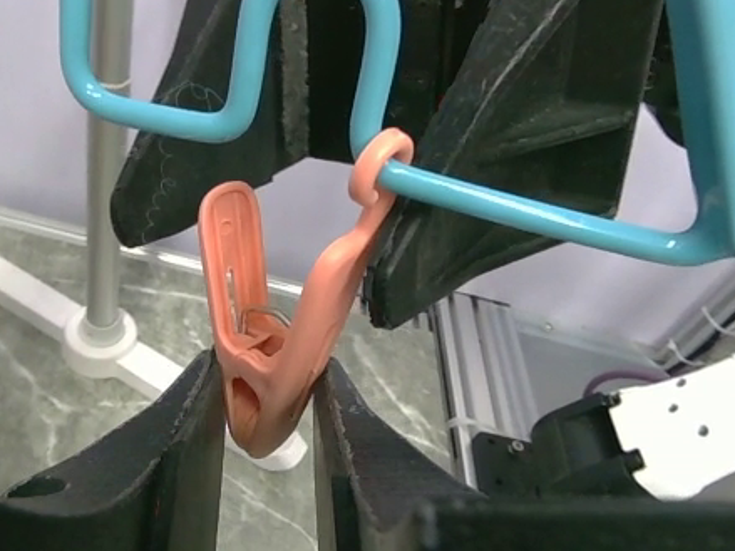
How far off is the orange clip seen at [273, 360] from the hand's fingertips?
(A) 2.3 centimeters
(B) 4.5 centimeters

(A) 2.3 centimeters

